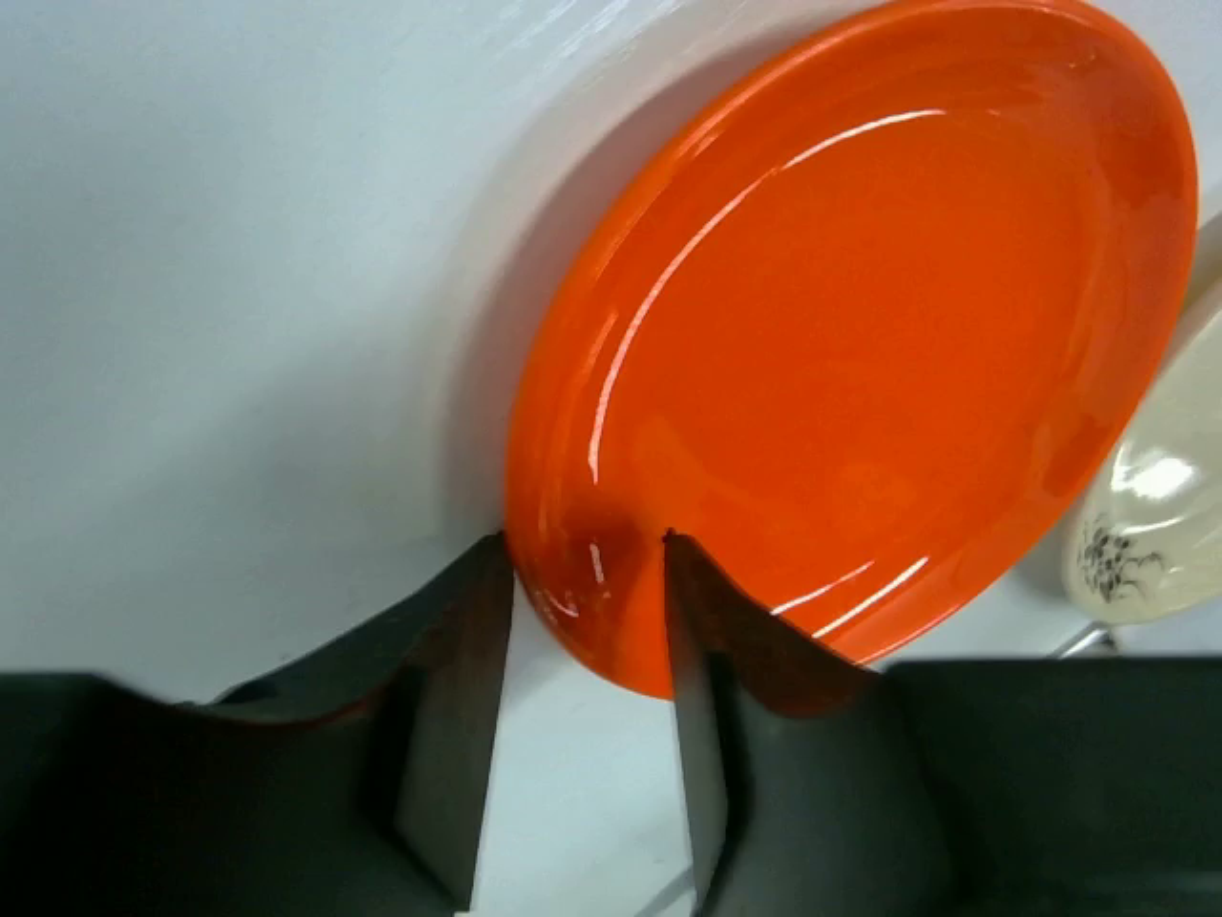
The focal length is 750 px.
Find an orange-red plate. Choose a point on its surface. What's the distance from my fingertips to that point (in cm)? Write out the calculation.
Where the fingertips would meet: pixel (584, 552), depth ≈ 14.9 cm
Orange-red plate: pixel (858, 325), depth ≈ 14.2 cm
Ahead = object depth - fingertip depth = 14.2 - 14.9 = -0.7 cm
Right of the fingertips ≈ 5.2 cm
Down from the fingertips ≈ -4.4 cm
Straight-line distance = √(ahead² + right² + down²) = √((-0.7)² + 5.2² + (-4.4)²) = 6.8 cm
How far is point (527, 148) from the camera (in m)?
0.109
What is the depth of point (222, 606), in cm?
13.3
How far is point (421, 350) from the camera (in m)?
0.120
